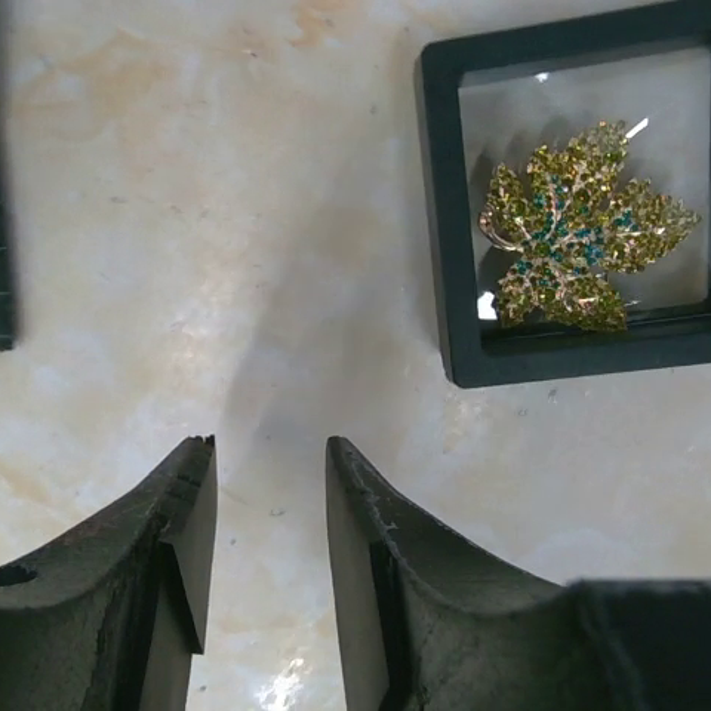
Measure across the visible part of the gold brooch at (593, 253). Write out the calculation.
Actual size ≈ 4.1 cm
Edges: (552, 150), (624, 329)
Size in the image = sqrt((624 - 552)^2 + (329 - 150)^2) = 193 px
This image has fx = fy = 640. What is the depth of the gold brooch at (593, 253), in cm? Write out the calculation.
Depth = focal length * actual size / size in the image = 640 * 4.1 / 193 = 13.6 cm
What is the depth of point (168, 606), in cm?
8.6
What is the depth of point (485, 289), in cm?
14.8
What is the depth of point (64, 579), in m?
0.070
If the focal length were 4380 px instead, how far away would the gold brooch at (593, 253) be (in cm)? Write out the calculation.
Depth = focal length * actual size / size in the image = 4380 * 4.1 / 193 = 93.0 cm
